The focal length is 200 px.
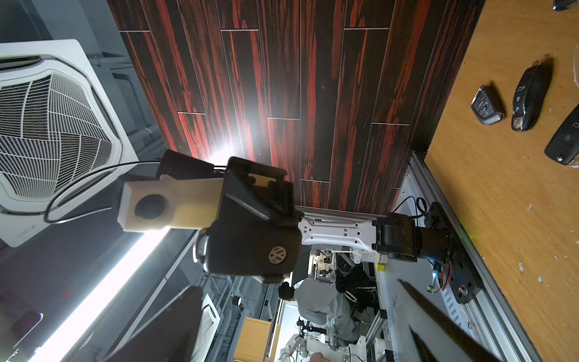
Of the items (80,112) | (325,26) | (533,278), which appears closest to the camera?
(533,278)

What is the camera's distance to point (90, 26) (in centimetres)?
186.7

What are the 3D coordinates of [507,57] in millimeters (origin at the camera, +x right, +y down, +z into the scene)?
(343, -182, 323)

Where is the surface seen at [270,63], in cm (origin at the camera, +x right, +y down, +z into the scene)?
(-6.5, -31.3, 58.7)

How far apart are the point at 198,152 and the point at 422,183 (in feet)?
2.638

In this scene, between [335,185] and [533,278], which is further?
[335,185]

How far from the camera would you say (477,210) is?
14.17 inches

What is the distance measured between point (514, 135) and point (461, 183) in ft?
0.418

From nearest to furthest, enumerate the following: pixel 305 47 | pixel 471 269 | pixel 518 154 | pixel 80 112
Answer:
pixel 518 154 < pixel 471 269 < pixel 305 47 < pixel 80 112

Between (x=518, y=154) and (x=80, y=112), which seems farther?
(x=80, y=112)

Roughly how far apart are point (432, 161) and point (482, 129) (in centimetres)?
17.2

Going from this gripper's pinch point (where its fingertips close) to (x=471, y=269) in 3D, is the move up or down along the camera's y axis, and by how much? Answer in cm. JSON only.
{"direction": "down", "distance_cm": 9.5}

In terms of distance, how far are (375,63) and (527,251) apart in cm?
46.8

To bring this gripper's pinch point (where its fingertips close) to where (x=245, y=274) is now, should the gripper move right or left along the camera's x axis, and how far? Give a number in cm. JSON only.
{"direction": "left", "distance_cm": 3.1}

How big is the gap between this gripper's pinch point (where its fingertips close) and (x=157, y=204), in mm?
123

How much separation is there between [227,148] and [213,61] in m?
0.283

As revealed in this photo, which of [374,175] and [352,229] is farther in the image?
[374,175]

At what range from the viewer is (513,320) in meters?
0.276

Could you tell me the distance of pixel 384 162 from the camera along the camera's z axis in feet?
2.234

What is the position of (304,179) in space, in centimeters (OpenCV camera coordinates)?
(4.5, 0.2, 79.2)

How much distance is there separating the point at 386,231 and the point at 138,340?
16.76 inches

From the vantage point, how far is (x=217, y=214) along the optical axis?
0.569ft

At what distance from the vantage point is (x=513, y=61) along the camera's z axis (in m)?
0.312

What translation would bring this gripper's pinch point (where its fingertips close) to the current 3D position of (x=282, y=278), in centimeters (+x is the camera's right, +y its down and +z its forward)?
(-0.8, 1.0, 3.8)

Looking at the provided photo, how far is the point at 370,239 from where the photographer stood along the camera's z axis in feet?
1.410

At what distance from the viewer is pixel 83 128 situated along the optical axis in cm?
160.5

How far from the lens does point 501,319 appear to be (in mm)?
294
